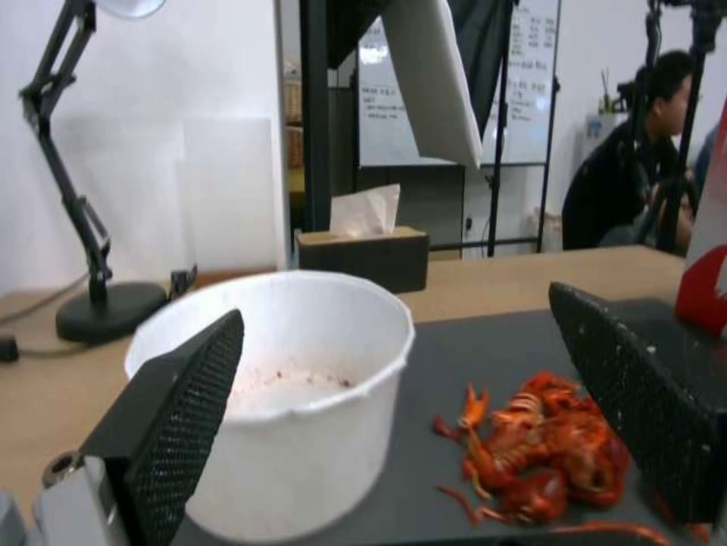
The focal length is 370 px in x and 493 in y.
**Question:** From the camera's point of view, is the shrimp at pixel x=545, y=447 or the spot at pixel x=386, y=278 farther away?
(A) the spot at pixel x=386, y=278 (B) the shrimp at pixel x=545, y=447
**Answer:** A

